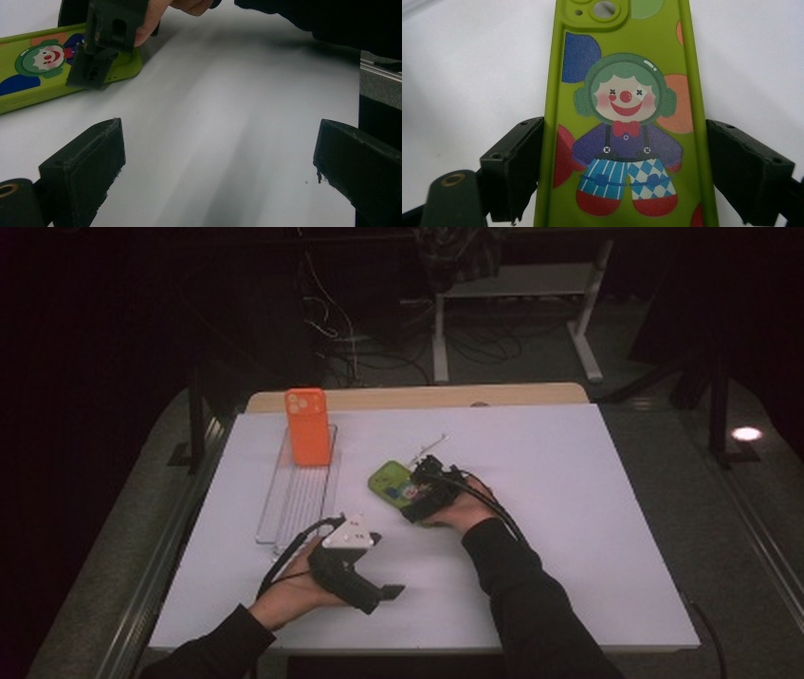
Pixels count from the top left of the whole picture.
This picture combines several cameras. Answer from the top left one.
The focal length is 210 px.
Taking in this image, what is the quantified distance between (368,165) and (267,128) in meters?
0.106

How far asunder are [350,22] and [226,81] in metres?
0.122

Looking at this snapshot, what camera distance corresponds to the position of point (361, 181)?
0.068 metres

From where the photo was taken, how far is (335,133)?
78 mm

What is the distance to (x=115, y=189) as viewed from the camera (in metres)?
0.136

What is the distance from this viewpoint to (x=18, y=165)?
0.140 meters

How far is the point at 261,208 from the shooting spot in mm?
139

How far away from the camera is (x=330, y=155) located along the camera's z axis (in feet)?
0.264

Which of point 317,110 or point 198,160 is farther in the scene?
point 317,110

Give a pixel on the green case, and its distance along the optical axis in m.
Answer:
(32, 75), 0.165 m

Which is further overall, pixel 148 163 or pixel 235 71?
pixel 235 71

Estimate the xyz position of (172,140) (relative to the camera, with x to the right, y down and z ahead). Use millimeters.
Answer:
(-22, 21, 159)

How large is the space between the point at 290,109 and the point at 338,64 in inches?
3.60

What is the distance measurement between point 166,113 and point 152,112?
0.012 m

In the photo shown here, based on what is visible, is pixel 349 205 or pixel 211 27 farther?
pixel 211 27

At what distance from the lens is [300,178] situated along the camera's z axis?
0.152 meters

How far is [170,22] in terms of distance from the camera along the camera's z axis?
23.3cm

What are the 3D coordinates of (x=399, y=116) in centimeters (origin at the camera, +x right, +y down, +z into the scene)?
(28.7, 0.3, 29.6)
